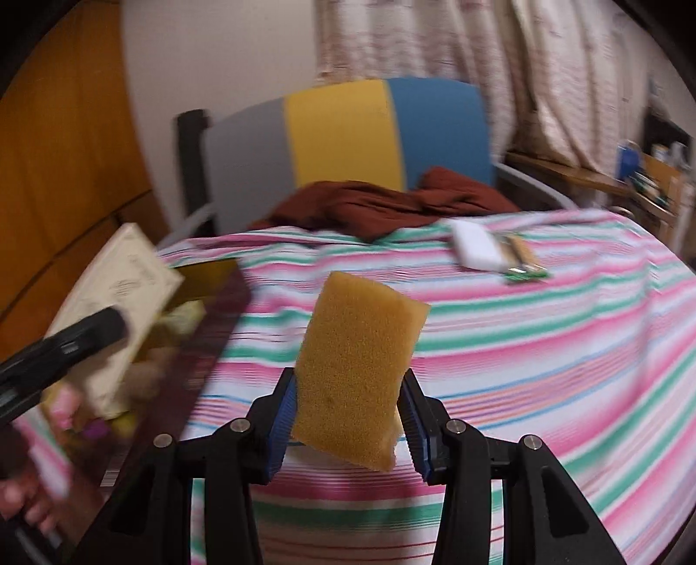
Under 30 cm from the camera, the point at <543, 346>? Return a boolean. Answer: true
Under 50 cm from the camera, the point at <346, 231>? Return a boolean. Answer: true
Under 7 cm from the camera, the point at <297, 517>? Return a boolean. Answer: false
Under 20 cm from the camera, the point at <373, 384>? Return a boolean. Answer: true
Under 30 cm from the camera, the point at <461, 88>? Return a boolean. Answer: false
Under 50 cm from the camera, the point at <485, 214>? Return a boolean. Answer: true
